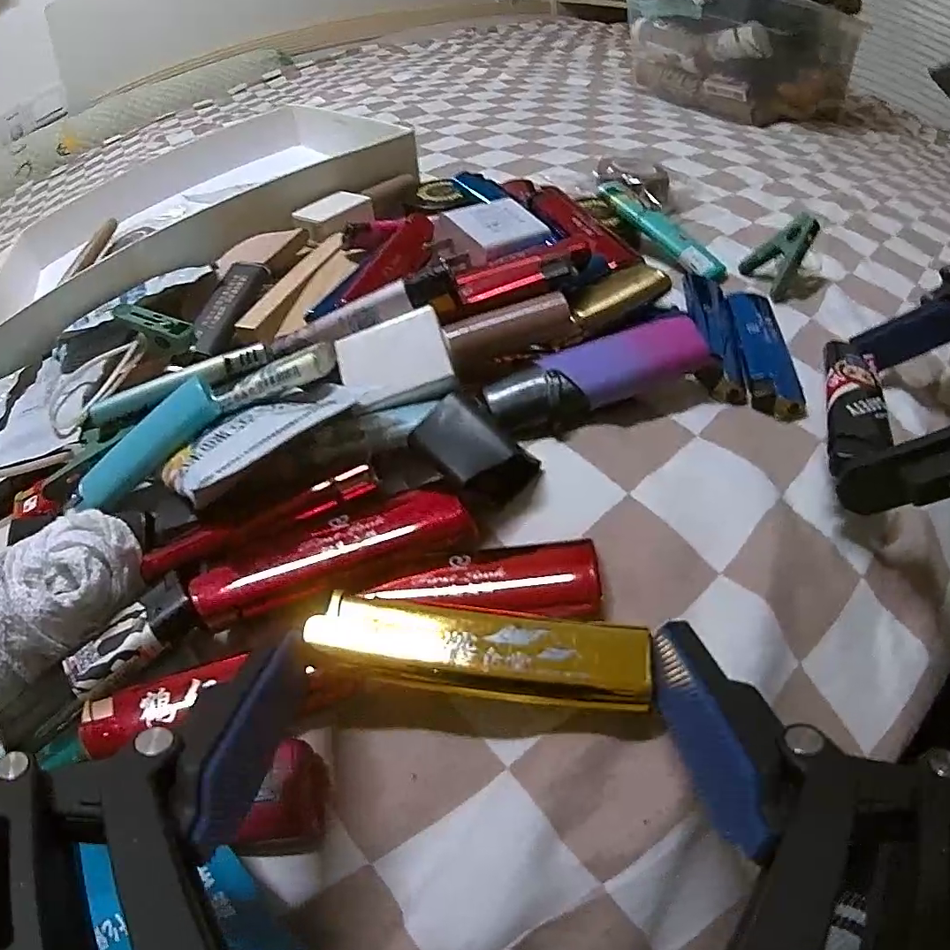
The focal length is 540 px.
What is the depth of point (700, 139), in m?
0.418
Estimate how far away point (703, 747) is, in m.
0.082
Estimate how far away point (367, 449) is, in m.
0.166
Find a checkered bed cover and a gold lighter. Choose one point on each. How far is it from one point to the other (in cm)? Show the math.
Checkered bed cover: pixel (524, 870), depth ≈ 9.6 cm
Gold lighter: pixel (451, 649), depth ≈ 11.5 cm
Offset in the image plane ≈ 5.0 cm
Depth offset = 11.5 − 9.6 = 1.9 cm
Distance = √(offset in the image plane² + depth offset²) = √(5.0² + 1.9²) = 5.3 cm
